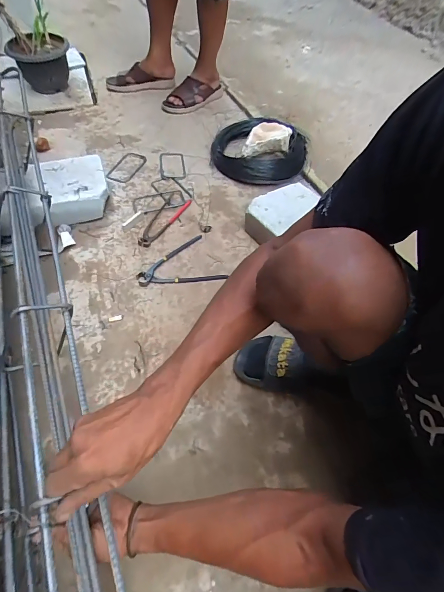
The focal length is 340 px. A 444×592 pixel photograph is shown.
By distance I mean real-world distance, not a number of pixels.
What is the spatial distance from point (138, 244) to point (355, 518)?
0.73 meters

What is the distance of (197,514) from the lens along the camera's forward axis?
0.39 meters

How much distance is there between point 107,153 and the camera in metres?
1.08

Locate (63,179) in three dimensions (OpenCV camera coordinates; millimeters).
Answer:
(-419, -309, 885)

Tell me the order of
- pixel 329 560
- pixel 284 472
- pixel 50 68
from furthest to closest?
pixel 50 68 → pixel 284 472 → pixel 329 560

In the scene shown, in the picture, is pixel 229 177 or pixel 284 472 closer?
pixel 284 472

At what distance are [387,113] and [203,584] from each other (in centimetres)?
153.6

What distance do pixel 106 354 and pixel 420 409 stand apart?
1.838 feet

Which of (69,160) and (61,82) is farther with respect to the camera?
(61,82)

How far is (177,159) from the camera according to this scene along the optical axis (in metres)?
1.09

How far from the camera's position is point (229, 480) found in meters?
0.55

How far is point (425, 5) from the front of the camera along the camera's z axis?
1.58 metres

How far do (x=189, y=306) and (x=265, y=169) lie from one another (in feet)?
1.69

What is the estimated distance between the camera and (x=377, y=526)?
0.868ft

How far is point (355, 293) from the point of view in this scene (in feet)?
0.86

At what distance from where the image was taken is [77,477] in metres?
0.29

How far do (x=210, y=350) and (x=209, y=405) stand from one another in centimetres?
29.8

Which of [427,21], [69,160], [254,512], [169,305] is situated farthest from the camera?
[427,21]

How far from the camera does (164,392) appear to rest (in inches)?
13.29

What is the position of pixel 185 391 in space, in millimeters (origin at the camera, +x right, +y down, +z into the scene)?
(-38, 98, 345)

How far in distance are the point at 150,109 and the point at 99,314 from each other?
92.3 centimetres

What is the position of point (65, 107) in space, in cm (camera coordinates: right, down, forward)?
(-58.7, -70.9, 126.1)
